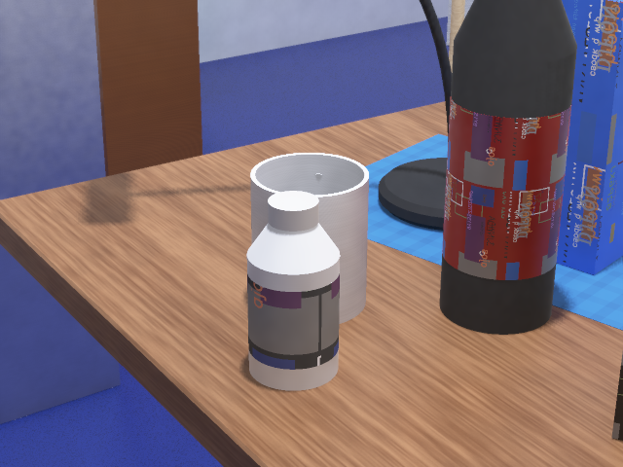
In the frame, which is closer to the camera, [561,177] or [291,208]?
[291,208]

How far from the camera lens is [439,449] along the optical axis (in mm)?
697

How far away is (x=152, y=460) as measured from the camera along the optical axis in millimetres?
2265

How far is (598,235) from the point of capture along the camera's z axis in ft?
2.89

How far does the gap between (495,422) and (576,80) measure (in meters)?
0.26

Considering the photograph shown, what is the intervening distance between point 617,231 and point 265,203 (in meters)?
0.27

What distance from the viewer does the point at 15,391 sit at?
2358mm

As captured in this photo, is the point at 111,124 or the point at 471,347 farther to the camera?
the point at 111,124

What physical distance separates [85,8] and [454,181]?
1.50 m

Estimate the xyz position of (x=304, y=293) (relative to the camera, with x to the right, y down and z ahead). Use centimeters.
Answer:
(-0.4, 3.5, 72.5)

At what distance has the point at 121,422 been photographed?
2376 mm

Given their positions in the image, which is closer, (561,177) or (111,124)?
(561,177)

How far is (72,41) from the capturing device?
2.17 meters

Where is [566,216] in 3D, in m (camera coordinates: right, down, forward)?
(0.183, -0.012, 0.893)

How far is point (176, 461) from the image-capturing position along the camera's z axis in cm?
226.2

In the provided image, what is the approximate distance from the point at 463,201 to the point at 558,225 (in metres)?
0.07

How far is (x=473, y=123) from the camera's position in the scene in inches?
30.12

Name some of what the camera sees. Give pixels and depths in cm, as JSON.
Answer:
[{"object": "bottle", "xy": [293, 297], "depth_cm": 72.5}]
